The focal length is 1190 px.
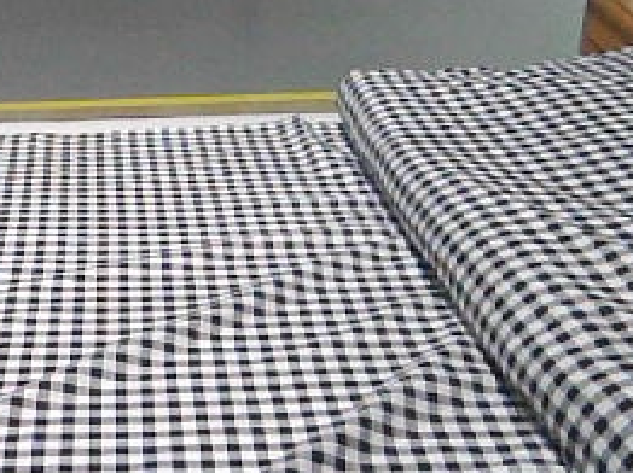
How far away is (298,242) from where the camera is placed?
3.947 feet

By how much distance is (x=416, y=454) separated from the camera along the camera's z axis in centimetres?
88.7

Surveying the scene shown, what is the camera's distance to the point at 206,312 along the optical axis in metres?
1.068

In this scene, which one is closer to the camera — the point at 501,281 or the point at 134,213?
the point at 501,281

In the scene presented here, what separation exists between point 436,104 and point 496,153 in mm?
159

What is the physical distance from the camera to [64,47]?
3.630 metres

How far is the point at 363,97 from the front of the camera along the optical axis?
4.674 ft

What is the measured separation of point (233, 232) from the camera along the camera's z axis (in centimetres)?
122.6

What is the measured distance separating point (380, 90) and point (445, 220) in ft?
1.130

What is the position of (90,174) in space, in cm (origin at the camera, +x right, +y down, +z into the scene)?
(-25.8, -7.1, 135.9)

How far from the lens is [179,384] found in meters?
0.960

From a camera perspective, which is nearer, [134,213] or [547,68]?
[134,213]

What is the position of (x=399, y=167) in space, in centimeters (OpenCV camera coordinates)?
(8.4, -7.0, 125.3)

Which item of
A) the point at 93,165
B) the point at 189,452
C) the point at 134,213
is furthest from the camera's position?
the point at 93,165

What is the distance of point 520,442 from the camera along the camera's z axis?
0.903 m

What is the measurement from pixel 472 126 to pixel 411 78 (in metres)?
0.166

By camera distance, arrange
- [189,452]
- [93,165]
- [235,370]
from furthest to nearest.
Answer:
[93,165] > [235,370] > [189,452]

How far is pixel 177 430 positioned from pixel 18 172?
0.563m

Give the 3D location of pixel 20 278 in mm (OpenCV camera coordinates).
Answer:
(-281, 40, 1117)

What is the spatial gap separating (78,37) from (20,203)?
8.324ft

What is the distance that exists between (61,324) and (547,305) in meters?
0.411

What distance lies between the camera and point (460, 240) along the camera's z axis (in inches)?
42.89

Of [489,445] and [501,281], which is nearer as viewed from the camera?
[489,445]
